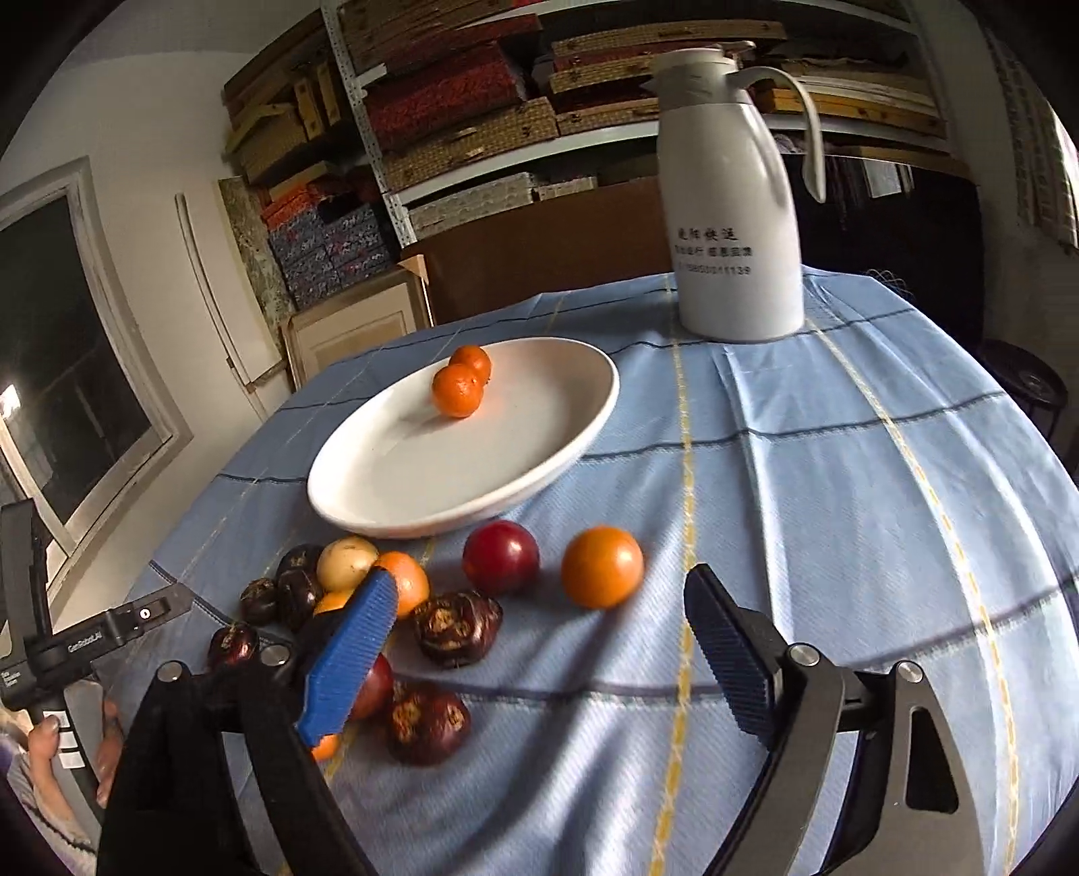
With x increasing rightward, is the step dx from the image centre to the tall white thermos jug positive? yes
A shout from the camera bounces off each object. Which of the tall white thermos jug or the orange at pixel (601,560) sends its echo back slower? the tall white thermos jug
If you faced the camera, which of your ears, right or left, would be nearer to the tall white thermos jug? left
